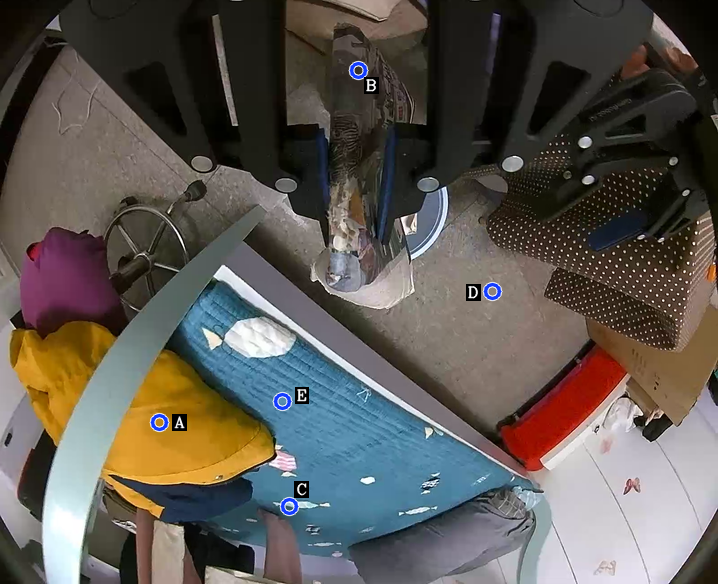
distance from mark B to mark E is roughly 45.4 cm
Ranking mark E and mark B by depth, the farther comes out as mark E.
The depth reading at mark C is 68.7 cm.
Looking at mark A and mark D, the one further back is mark D.
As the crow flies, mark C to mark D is 100.9 cm.
